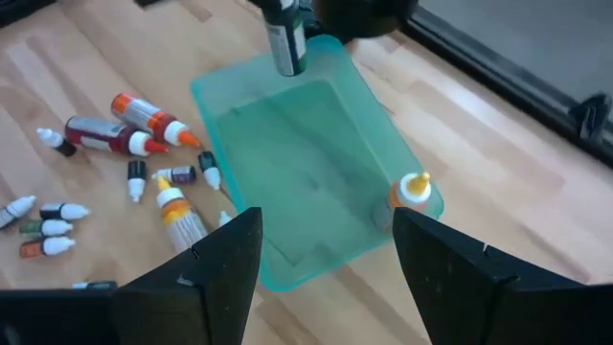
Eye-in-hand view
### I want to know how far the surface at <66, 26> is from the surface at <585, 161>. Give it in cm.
75.5 cm

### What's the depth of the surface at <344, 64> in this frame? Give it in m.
0.431 m

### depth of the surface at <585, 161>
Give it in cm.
38.8 cm

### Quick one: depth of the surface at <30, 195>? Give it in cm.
36.0 cm

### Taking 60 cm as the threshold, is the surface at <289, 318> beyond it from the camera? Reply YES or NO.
NO

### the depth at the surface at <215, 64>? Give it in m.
0.447 m

